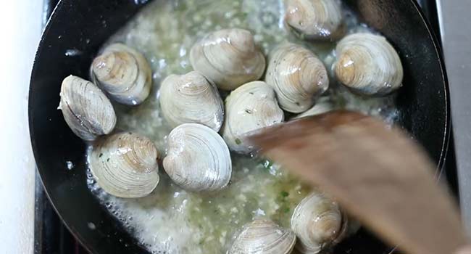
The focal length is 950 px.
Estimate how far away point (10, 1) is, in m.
0.705
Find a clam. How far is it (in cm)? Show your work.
Position in the image: (228, 58)
Edge pixels: (190, 51), (264, 64)
Apparent span = √((264 - 190)² + (64 - 51)²) = 75 px
Real span ≈ 5.3 cm
Distance from the camera = focal length × real span / apparent span = 950 × 5.3 / 75 = 67.1 cm
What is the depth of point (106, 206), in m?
0.678
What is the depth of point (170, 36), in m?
0.712
